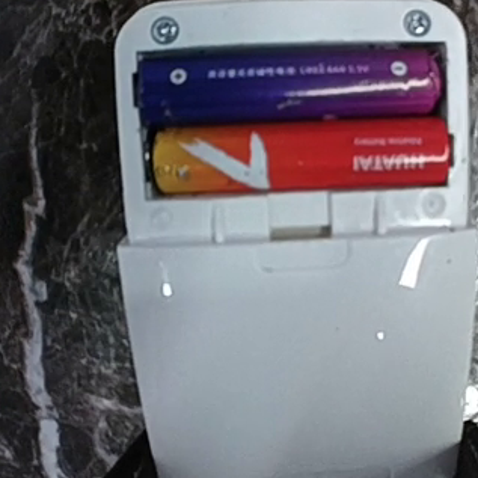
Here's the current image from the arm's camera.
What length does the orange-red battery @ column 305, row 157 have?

43 millimeters

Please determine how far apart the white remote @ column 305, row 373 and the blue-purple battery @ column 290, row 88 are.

43 millimeters

